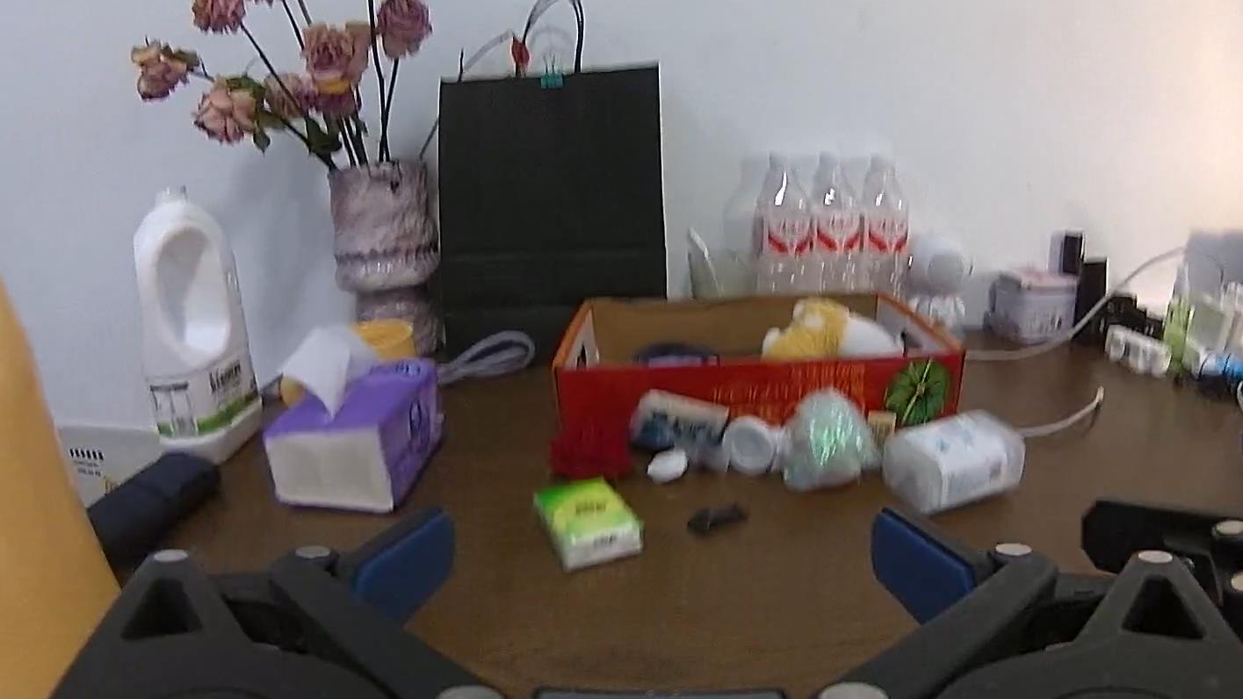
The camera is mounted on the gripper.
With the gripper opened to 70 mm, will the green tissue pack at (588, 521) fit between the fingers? yes
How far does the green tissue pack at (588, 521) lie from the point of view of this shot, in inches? 15.2 in
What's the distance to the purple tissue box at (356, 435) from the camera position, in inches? 16.1 in
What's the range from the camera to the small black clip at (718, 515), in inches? 16.4 in
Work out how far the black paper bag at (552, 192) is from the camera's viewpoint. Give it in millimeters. 701 mm
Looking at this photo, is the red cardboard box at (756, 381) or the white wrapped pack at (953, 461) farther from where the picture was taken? the red cardboard box
